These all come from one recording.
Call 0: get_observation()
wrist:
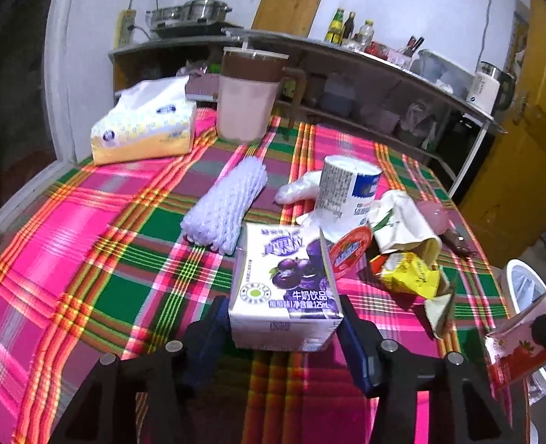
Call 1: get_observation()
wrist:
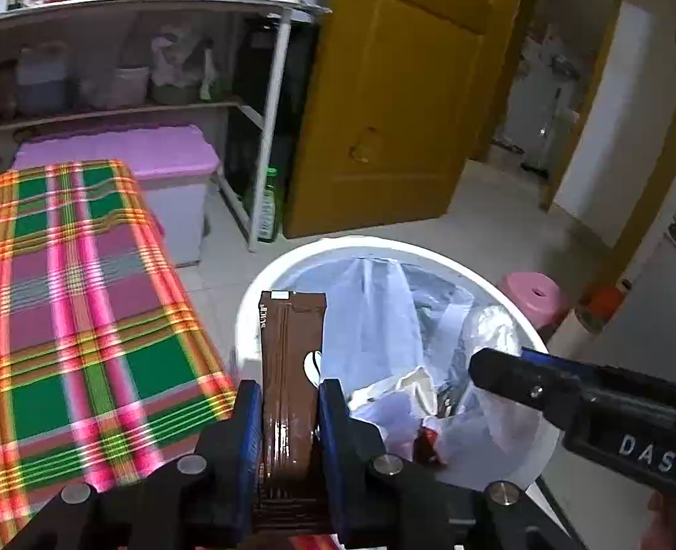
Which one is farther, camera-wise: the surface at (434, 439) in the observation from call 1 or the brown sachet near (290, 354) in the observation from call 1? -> surface at (434, 439) in the observation from call 1
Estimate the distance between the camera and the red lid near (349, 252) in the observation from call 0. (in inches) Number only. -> 6.2
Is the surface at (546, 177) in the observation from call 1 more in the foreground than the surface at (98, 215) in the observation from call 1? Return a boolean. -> false
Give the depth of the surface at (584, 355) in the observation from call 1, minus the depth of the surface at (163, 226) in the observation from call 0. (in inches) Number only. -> 18.1
